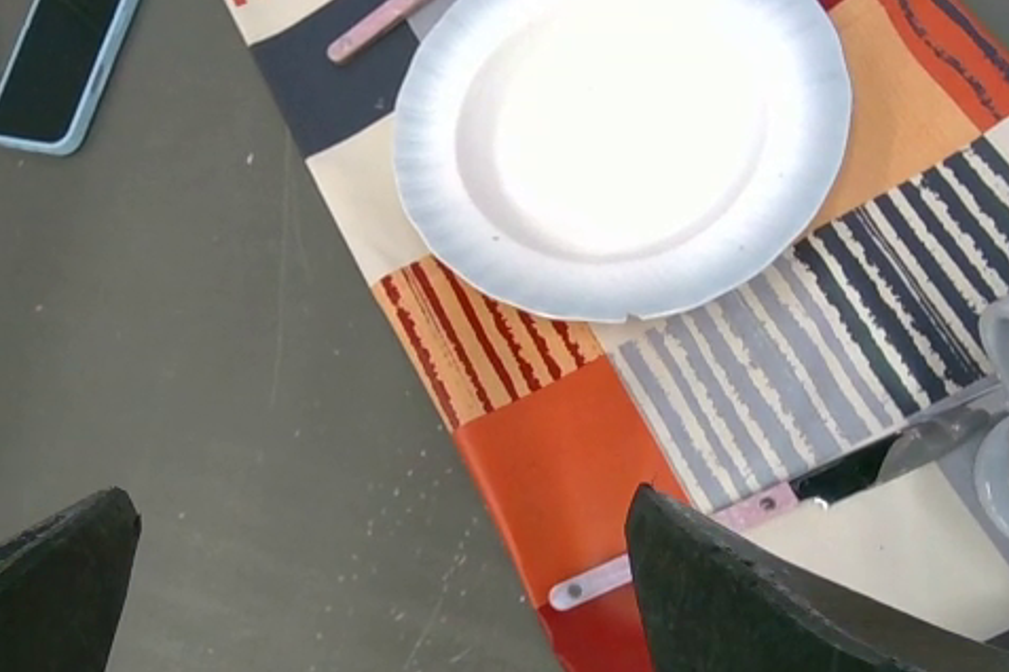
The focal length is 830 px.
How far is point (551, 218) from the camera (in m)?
0.41
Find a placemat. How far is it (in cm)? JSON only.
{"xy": [572, 453], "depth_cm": 39.3}
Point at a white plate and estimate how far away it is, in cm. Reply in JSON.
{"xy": [625, 115], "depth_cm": 40.8}
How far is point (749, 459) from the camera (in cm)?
37.1
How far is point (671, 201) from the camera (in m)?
0.39
